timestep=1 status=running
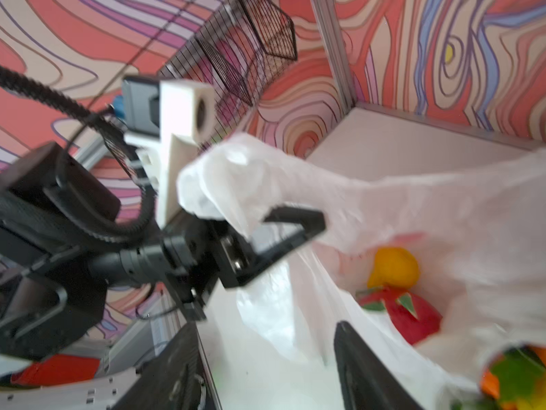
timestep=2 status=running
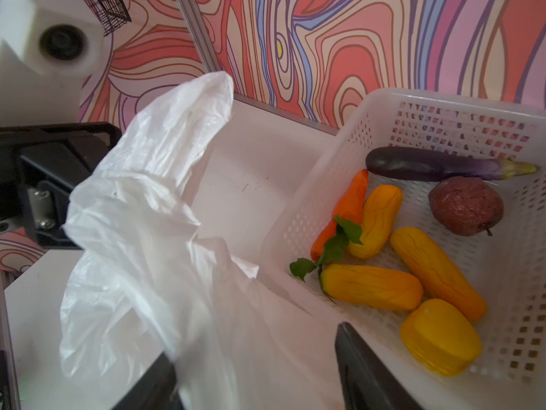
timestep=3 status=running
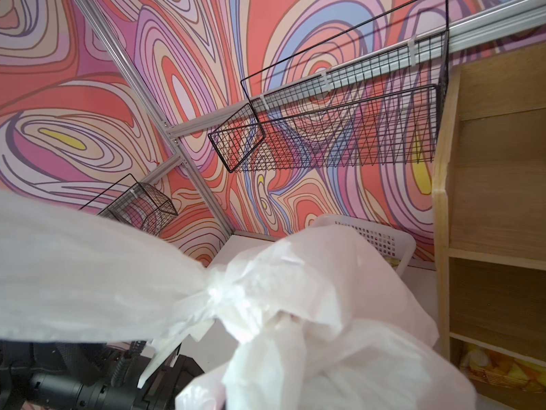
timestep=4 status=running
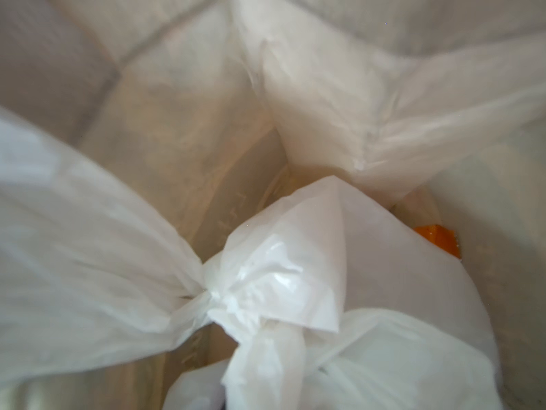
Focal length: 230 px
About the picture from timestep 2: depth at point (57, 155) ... 133 millimetres.
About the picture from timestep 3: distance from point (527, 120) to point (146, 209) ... 903 millimetres.
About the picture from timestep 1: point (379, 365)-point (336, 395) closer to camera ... Point (379, 365).
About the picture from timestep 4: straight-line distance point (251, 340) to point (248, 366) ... 12 millimetres.
